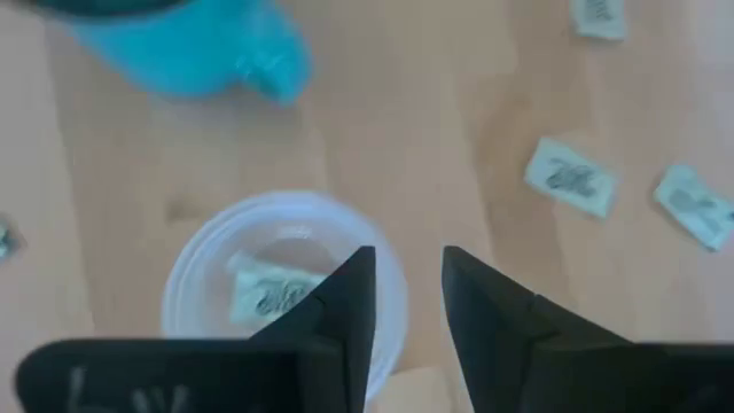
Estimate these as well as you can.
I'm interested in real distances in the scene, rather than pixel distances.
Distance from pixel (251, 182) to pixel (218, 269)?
5.1 centimeters
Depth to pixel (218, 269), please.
20.4 centimeters
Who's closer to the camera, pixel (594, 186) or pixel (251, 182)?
pixel (251, 182)
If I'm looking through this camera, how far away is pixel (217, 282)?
20.4 centimeters
